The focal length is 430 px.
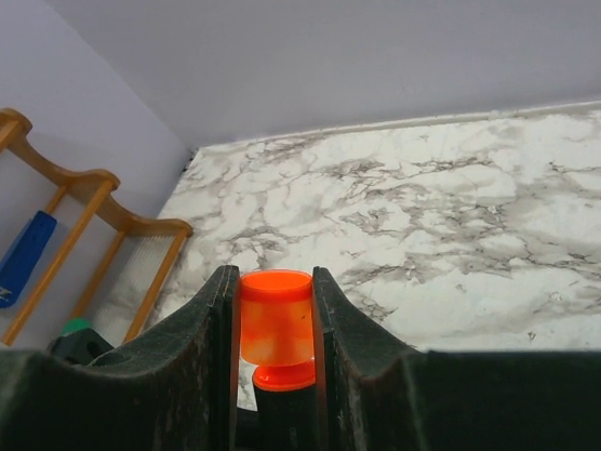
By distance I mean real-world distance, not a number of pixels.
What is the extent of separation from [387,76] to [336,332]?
565mm

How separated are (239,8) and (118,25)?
24.4 centimetres

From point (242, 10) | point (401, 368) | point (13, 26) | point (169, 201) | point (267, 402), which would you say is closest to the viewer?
point (401, 368)

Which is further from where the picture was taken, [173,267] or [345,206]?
[173,267]

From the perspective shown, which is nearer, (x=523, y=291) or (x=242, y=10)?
(x=523, y=291)

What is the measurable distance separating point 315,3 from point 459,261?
14.32 inches

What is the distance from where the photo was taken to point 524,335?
0.39m

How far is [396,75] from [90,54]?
0.55 meters

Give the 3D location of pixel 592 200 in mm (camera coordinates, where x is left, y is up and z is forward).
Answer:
(-298, 25, 432)

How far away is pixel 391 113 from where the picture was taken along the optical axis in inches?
25.41

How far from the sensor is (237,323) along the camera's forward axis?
12.3 centimetres

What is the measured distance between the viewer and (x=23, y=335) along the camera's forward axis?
65.7cm

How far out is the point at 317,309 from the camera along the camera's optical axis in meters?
0.10

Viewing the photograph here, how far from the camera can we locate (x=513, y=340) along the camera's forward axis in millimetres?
393

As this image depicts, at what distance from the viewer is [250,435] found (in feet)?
0.58

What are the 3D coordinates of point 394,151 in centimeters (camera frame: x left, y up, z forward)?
(-13.4, 10.5, 60.9)

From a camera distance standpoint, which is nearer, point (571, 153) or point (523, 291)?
point (523, 291)

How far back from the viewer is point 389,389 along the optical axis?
0.04 metres

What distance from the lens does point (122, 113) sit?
0.81 m

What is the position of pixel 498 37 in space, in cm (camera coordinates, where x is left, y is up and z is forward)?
(-23.0, 21.8, 49.0)

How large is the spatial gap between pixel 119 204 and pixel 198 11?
0.35 metres

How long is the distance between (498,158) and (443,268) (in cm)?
16.3

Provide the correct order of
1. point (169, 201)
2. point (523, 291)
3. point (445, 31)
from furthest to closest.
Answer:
point (169, 201) → point (445, 31) → point (523, 291)
